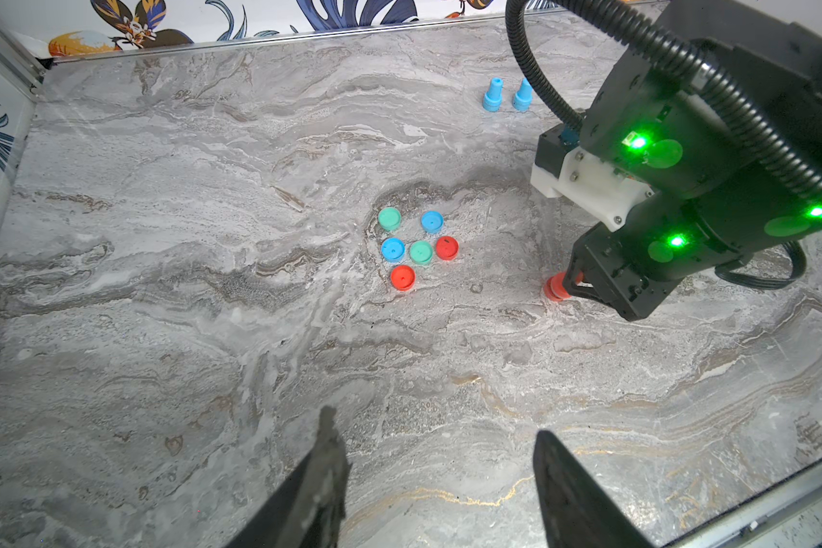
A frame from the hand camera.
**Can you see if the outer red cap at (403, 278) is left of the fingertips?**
Yes

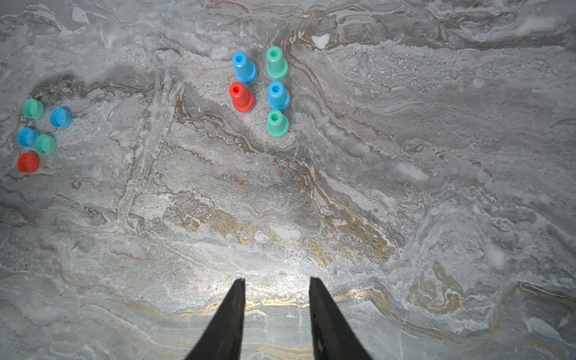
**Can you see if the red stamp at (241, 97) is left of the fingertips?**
Yes

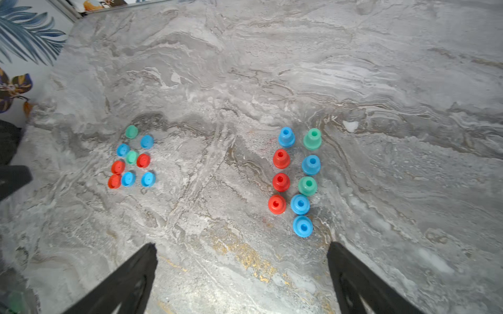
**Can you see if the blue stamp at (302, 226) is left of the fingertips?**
No

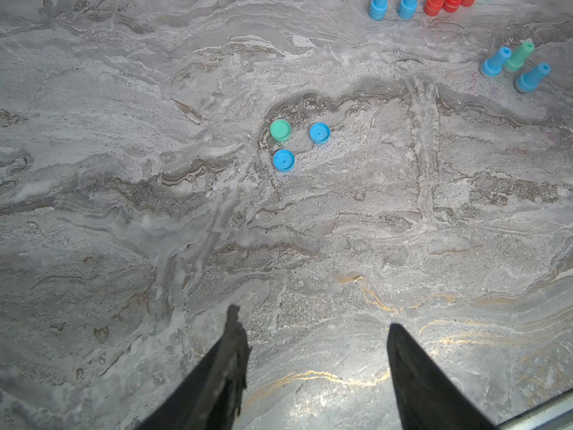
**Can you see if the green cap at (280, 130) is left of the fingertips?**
Yes

